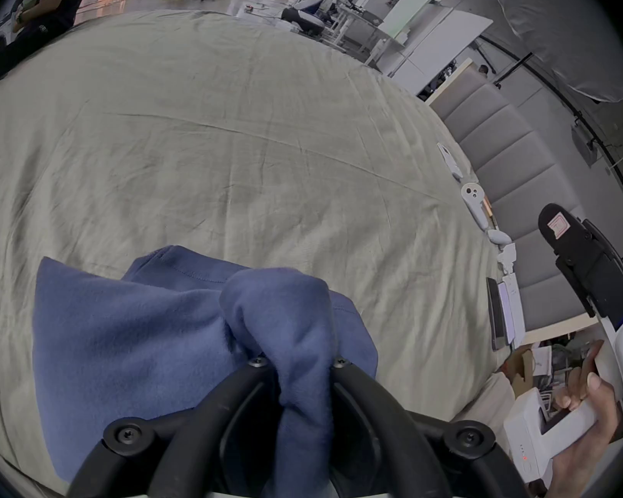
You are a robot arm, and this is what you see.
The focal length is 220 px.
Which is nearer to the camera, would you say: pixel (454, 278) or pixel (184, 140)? pixel (184, 140)
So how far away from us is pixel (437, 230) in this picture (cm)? 34.1 centimetres
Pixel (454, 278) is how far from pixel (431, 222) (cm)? 10.1 centimetres
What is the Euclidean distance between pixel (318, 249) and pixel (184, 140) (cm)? 17.4 centimetres
